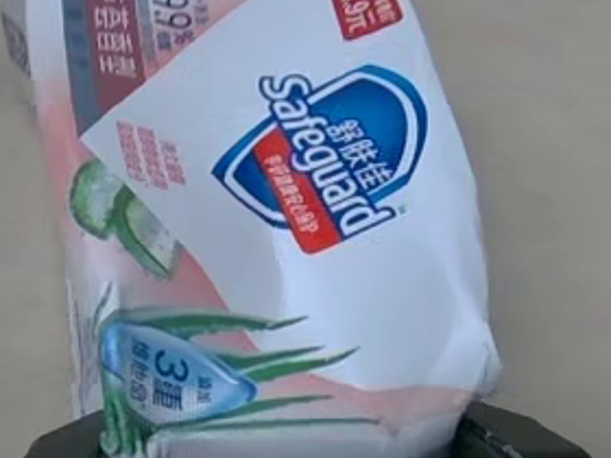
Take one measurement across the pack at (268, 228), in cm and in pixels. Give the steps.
Physical size ≈ 4.8 cm
Opposite edges: (67, 265), (477, 190)
Size in the image = √((477 - 67)² + (265 - 190)²) = 417 px
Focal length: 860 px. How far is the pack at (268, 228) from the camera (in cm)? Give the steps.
Distance = focal length × physical size / size in the image = 860 × 4.8 / 417 = 9.9 cm
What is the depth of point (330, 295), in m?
0.091
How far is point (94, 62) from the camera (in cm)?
12.0
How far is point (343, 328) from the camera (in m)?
0.087
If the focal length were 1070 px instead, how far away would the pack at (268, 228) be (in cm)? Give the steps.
Distance = focal length × physical size / size in the image = 1070 × 4.8 / 417 = 12.3 cm
